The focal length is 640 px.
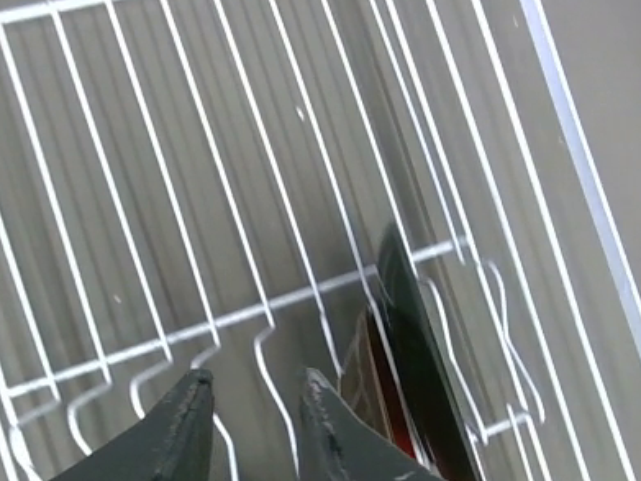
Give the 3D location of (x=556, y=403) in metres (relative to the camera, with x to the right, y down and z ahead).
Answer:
(0.150, 0.104, 0.419)

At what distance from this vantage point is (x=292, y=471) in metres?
0.36

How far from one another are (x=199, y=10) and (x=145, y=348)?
0.20 meters

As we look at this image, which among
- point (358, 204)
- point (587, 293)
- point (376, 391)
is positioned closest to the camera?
point (376, 391)

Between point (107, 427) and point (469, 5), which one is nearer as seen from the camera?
point (107, 427)

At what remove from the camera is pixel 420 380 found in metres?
0.26

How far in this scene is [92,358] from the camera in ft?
1.09

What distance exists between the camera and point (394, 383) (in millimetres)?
267

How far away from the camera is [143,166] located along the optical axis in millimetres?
360

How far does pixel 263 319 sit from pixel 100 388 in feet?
0.32

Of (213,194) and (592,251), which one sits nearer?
(213,194)

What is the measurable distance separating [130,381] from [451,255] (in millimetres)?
211

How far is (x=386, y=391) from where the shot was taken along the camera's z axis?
10.26 inches

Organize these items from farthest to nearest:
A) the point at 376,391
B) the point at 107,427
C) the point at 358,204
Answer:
the point at 358,204 > the point at 107,427 > the point at 376,391

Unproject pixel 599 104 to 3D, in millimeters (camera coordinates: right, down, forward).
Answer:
(188, -91, 469)

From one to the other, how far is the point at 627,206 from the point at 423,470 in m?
0.42

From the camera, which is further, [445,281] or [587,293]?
[587,293]

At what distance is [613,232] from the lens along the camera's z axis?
0.46 metres

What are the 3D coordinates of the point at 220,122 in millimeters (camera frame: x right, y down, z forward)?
(-59, -69, 380)

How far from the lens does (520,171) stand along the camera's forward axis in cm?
44.0

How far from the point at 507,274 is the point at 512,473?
4.89 inches

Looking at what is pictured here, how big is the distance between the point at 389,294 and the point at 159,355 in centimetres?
13.9

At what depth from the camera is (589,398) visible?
42.9 centimetres
